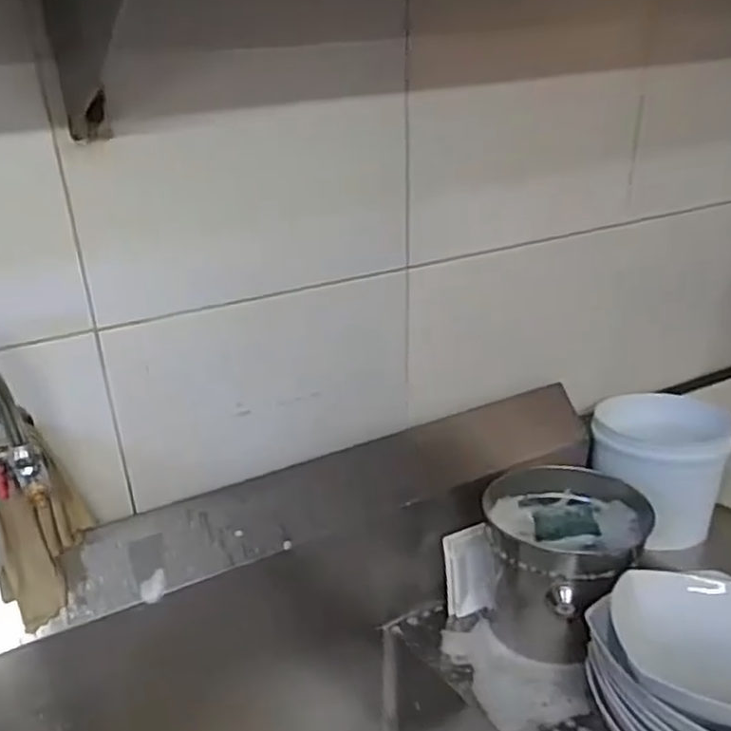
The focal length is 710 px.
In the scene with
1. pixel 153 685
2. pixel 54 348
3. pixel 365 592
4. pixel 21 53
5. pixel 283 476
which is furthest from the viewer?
pixel 365 592

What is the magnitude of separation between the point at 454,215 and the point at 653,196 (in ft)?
0.954

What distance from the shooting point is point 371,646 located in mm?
1038

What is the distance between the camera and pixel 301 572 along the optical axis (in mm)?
1047

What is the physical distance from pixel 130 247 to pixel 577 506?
0.632 m

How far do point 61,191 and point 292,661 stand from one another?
72.2 centimetres

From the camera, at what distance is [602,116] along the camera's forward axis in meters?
1.074

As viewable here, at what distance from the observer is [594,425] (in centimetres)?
109.1

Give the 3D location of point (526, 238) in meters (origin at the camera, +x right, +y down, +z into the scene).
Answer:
(0.238, -0.179, 1.146)

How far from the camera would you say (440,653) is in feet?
2.968

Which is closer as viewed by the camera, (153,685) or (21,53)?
(21,53)

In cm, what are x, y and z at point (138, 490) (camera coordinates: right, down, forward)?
(-26.5, 14.7, 79.3)

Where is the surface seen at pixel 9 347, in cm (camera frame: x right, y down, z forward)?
(-36.3, -1.5, 71.0)

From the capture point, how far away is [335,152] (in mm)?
851

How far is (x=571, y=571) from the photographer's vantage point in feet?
2.758

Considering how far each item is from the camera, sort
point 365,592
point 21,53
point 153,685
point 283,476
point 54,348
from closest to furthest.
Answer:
point 21,53
point 54,348
point 283,476
point 153,685
point 365,592

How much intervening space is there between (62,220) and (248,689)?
27.73 inches

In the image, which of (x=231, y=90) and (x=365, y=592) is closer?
(x=231, y=90)

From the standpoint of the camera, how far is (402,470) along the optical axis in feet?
2.961

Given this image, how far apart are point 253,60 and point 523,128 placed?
469mm

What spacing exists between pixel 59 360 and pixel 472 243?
67.1 cm

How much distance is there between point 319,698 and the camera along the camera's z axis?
1.022 meters

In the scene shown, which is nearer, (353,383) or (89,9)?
(89,9)
